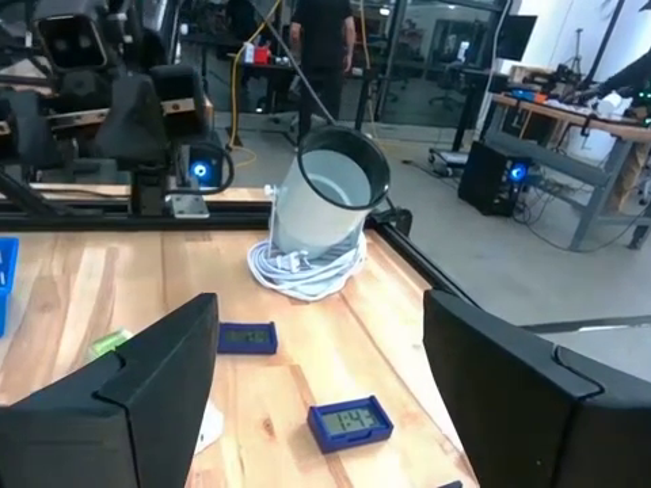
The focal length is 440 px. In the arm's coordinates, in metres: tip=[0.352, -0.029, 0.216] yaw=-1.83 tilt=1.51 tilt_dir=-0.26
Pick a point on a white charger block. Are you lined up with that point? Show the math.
White charger block: at (213, 429)
Going straight down, the gripper lands: below the picture
Gap right in the picture ≈ -0.052 m
Gap up in the picture ≈ 0.167 m
Picture right, in the arm's axes = (cos(yaw), sin(yaw)) = (cos(-1.83), sin(-1.83)) = (-0.256, -0.967)
Picture up, in the arm's axes = (-sin(yaw), cos(yaw)) = (0.967, -0.256)
Move = gap right × picture right + gap up × picture up = -0.052 × (-0.256, -0.967) + 0.167 × (0.967, -0.256) = (0.175, 0.008) m
Goal = tip + move = (0.352, -0.029) + (0.175, 0.008) = (0.527, -0.021) m
Distance to move = √(0.175² + 0.008²) = 0.175 m
Lined up (within 0.02 m)? 0.175 ≥ 0.02, so no
